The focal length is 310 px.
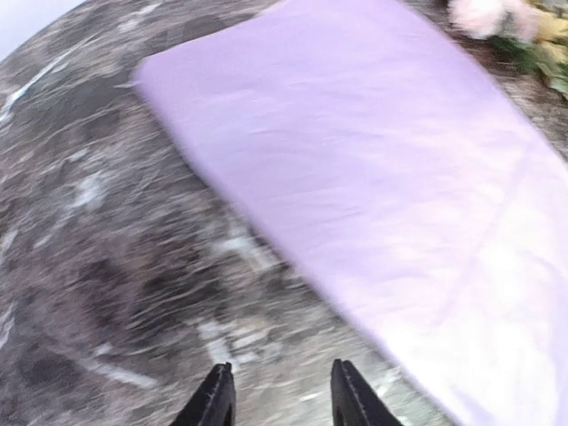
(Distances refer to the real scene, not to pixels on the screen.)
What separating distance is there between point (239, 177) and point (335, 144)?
7.1cm

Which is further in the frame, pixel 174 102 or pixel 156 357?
pixel 174 102

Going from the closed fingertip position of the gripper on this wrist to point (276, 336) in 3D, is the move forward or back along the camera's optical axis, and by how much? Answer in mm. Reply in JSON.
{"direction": "forward", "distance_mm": 86}

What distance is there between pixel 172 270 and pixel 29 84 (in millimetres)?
245

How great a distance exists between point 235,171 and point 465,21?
0.29 m

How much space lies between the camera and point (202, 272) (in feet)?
0.61

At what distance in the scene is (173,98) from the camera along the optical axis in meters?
0.21

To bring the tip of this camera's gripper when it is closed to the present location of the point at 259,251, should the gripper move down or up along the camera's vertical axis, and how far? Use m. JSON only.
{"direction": "up", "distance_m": 0.031}

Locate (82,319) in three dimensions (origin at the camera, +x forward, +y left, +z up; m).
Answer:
(0.173, 0.135, -0.073)

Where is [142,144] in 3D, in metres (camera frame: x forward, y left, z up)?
(0.203, 0.097, 0.051)

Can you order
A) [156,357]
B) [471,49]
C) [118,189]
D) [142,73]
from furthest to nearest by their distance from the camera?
[471,49] > [142,73] > [118,189] > [156,357]

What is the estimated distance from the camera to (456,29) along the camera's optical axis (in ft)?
0.83

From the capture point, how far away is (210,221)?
193mm

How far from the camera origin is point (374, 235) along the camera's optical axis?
0.20 meters

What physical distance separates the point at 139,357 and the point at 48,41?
32.8 cm

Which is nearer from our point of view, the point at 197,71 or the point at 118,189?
the point at 118,189

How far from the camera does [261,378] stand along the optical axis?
0.564 ft

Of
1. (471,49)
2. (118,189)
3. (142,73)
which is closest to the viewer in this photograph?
(118,189)

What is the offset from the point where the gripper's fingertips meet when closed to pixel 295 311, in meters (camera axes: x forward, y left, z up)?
(0.090, -0.009, -0.007)

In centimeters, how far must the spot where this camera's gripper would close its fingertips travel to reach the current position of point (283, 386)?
9.6

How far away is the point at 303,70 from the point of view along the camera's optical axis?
0.22 metres

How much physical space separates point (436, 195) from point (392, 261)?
0.204 ft

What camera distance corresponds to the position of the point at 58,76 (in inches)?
8.53

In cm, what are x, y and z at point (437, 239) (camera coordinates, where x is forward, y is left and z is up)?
(19.7, -11.5, -1.8)

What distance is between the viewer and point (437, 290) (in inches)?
7.44

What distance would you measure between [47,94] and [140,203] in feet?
0.53

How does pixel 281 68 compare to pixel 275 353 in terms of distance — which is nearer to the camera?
pixel 275 353
